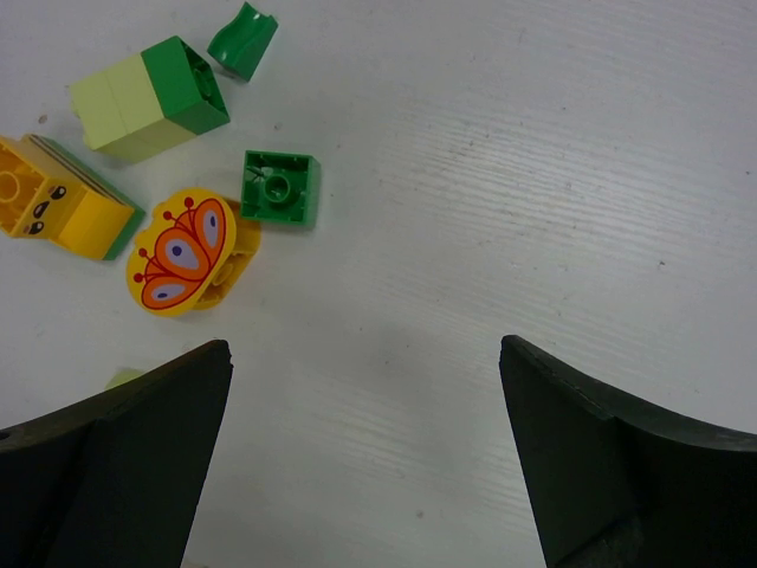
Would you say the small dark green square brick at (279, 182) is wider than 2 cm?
Yep.

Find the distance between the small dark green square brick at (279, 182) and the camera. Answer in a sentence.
The small dark green square brick at (279, 182) sits 22.1 cm from the camera.

